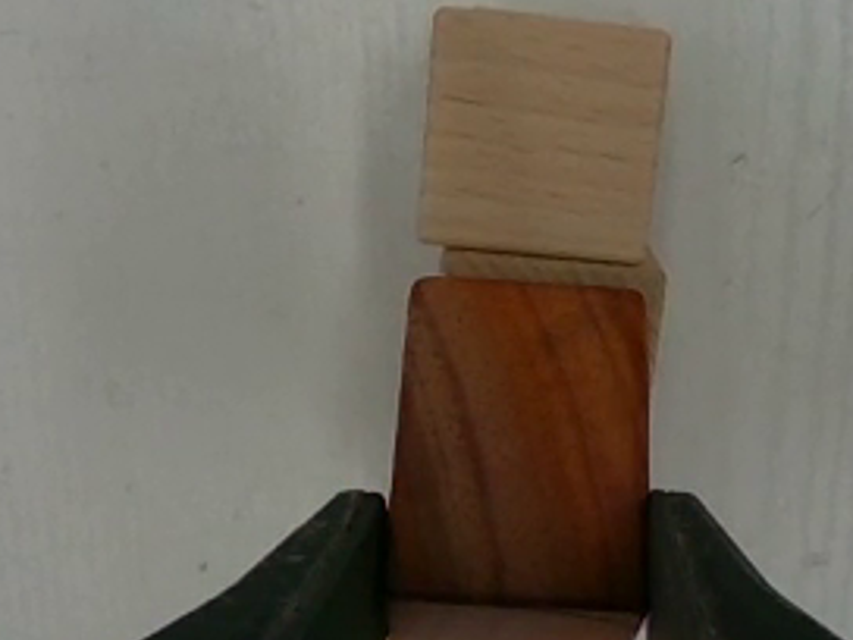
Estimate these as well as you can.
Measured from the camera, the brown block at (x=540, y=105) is 15.7 cm away.
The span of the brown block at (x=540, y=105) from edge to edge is 3.0 cm.
